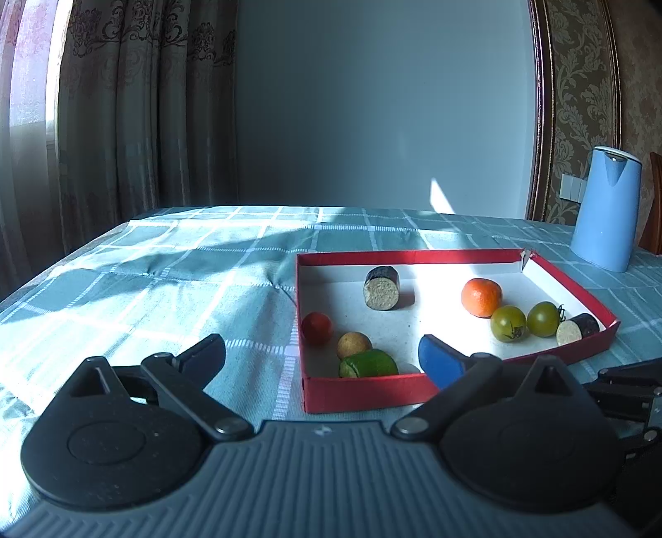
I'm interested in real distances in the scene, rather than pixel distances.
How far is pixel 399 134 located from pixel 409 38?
15.86 inches

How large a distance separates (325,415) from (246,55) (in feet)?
4.59

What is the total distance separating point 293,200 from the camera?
4.231 feet

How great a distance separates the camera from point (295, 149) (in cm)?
120.9

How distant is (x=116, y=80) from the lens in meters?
0.62

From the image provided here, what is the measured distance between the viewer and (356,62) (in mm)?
1011

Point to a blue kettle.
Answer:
(606, 207)

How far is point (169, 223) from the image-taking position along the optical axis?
0.54 m

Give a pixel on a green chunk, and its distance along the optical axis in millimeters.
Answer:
[368,364], 179 millimeters

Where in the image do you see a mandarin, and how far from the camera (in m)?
(482, 296), 0.266 m

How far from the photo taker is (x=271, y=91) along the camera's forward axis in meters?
1.14

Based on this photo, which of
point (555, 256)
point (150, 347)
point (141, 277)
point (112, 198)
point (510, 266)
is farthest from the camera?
point (112, 198)

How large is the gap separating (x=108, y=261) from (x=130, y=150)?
53.1 centimetres

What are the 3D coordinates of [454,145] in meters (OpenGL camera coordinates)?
(0.491, 0.433, -1.012)

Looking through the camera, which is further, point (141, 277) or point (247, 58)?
point (247, 58)

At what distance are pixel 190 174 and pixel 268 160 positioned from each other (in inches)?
13.26

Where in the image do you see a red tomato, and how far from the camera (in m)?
(316, 328), 0.235 m

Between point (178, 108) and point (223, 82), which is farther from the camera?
point (223, 82)

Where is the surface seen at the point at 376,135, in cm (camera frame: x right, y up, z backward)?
(20.8, 48.3, -109.6)

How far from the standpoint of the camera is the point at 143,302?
285mm

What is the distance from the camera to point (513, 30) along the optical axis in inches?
29.32
